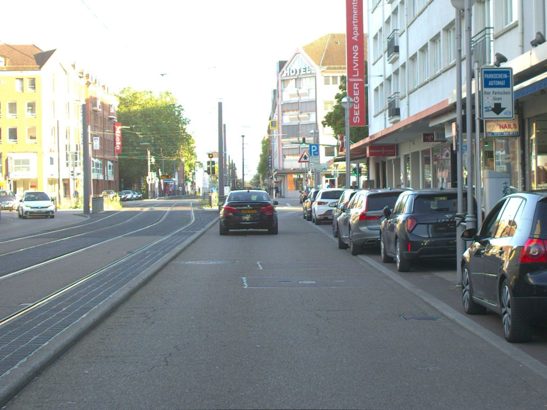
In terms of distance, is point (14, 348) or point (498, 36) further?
point (498, 36)

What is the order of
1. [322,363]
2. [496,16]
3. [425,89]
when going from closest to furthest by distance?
[322,363], [496,16], [425,89]

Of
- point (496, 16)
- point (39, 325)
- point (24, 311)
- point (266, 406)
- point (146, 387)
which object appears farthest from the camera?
point (496, 16)

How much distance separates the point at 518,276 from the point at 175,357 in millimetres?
3258

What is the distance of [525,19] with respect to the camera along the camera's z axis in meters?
31.5

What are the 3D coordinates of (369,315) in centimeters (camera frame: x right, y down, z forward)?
(117, 134, 1427)

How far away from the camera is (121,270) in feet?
67.8

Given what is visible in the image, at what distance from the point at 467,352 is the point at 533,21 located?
61.2 feet

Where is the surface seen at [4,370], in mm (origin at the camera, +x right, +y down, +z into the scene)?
(-2160, 1320, 9405)

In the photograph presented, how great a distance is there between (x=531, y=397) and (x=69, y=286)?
33.5 feet

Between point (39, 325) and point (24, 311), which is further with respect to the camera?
point (24, 311)

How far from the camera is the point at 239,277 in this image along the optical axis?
65.8ft

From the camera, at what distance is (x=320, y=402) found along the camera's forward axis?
8435 mm

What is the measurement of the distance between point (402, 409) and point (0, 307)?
7545 mm

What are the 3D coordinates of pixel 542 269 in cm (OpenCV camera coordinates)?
(246, 58, 1070)

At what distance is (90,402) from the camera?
8448 mm

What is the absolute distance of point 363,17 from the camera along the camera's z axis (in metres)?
66.8

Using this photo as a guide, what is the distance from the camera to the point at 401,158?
187 feet

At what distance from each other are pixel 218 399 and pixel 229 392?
393 millimetres

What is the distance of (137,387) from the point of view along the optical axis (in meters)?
9.00

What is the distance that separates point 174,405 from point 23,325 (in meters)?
4.59

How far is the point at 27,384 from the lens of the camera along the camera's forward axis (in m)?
8.76

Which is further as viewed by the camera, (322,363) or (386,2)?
(386,2)
